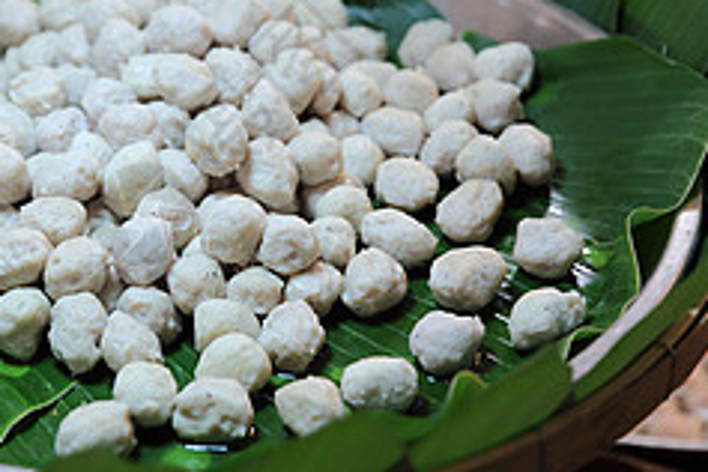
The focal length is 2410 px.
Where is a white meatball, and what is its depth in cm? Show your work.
Position in the image: (213, 413)
Opposite edges: (174, 413), (252, 410)
Span in pixels = sqrt((252 - 174)**2 + (413 - 410)**2) = 78 px
Physical span ~ 2.8 cm
Distance = focal length * physical span / span in pixels = 2410 * 2.8 / 78 = 86.5 cm
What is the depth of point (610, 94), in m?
1.001
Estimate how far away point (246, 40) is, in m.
1.003
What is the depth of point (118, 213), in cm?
94.4
